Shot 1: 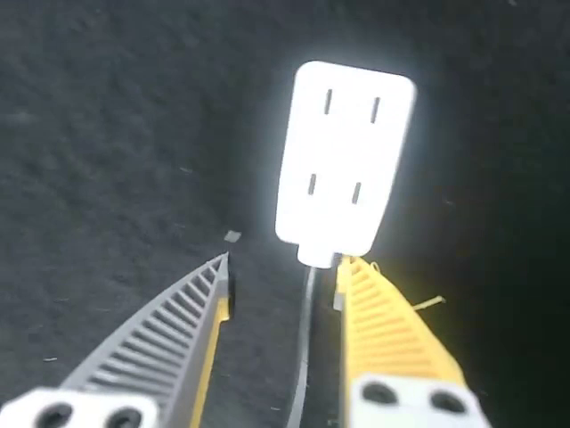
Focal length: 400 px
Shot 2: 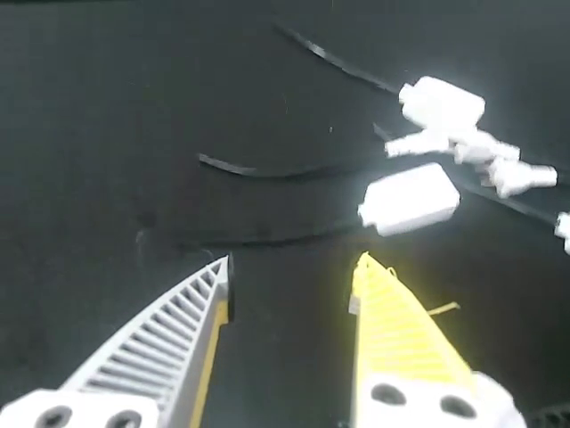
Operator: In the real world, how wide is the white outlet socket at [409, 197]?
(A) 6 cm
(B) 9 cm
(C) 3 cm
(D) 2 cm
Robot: C
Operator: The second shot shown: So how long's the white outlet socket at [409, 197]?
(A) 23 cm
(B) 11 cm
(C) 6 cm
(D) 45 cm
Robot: C
